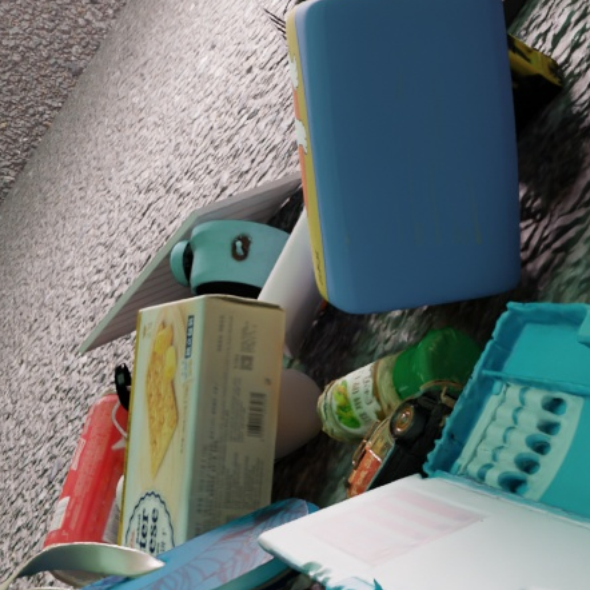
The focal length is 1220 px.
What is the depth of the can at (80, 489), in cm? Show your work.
Endpoints: (118, 396), (57, 579)
Physical size ≈ 16.2 cm
Apparent size = sqrt((118 - 57)^2 + (579 - 396)^2) = 193 px
Distance = focal length * physical size / apparent size = 1220 * 16.2 / 193 = 102.4 cm
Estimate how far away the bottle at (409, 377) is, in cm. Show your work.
Endpoints: (321, 429), (481, 346)
Physical size ≈ 9.7 cm
Apparent size = sqrt((481 - 321)^2 + (429 - 346)^2) = 180 px
Distance = focal length * physical size / apparent size = 1220 * 9.7 / 180 = 65.7 cm
